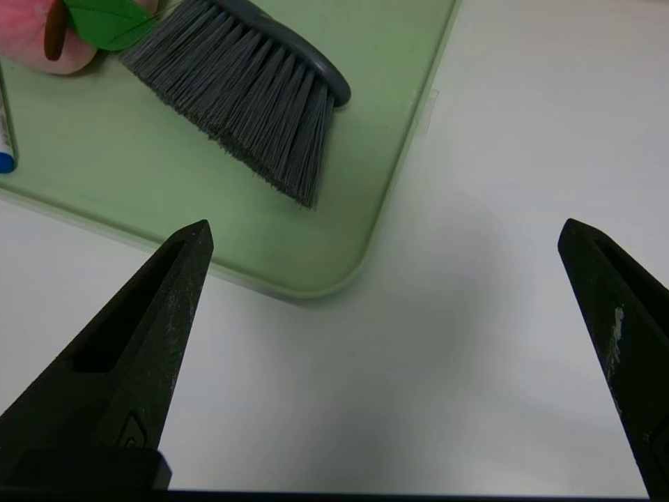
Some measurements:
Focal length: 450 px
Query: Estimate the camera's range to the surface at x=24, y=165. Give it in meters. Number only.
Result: 0.299
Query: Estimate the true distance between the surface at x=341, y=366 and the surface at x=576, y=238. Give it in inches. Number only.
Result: 5.8
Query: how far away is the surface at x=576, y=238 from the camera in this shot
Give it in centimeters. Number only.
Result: 10.9
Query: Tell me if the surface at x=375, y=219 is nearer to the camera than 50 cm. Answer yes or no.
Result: Yes.
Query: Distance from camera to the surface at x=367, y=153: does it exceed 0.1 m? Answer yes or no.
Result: Yes.
